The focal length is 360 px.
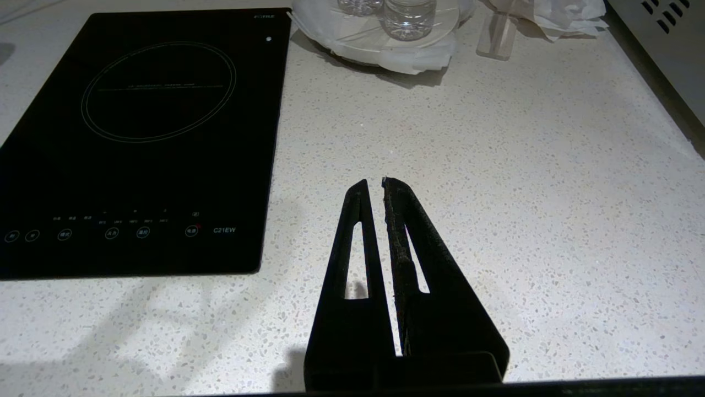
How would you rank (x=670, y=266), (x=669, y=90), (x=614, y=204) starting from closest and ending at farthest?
(x=670, y=266) < (x=614, y=204) < (x=669, y=90)

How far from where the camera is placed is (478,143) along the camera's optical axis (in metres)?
0.402

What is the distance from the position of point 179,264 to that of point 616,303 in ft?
1.270

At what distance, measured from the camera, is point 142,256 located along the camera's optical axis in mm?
326

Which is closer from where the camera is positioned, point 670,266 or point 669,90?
point 670,266

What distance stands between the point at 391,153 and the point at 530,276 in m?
0.186

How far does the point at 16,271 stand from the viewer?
0.321m

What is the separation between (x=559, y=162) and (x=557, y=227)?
85 millimetres

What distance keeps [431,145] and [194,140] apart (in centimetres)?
26.9

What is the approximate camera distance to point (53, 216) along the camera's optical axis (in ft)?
1.151

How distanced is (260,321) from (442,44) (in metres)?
0.373

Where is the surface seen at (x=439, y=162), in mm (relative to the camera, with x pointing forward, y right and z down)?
(388, 95, -41)

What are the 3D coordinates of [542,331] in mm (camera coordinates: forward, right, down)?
(292, 157, 109)

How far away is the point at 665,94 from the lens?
0.443m

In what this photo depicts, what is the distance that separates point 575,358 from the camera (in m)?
0.280

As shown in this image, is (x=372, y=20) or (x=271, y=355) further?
(x=372, y=20)

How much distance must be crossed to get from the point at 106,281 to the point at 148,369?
95 mm

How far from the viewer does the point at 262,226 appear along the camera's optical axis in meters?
0.343

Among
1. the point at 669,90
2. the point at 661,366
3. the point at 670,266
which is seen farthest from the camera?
the point at 669,90

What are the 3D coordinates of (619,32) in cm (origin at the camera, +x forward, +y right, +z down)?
(50.8, 38.7, -24.2)

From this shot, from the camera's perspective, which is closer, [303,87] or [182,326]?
[182,326]

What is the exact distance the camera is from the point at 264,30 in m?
0.515

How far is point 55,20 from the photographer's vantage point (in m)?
0.545
